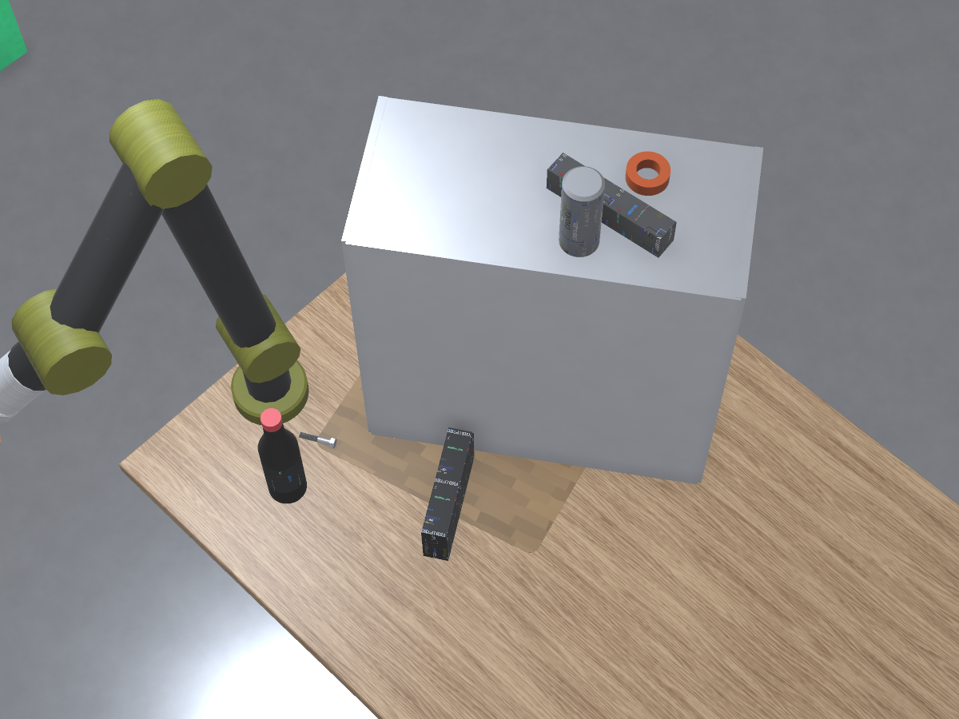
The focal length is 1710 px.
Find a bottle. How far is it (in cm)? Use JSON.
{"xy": [280, 459], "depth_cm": 251.5}
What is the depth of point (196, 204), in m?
2.181
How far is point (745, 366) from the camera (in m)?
2.754
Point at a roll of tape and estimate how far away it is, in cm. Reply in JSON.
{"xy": [650, 163], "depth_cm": 226.9}
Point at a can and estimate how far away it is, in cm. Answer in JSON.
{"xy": [581, 211], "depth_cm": 211.4}
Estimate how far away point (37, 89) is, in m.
4.145
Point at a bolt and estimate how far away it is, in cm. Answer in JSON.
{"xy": [319, 439], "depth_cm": 268.1}
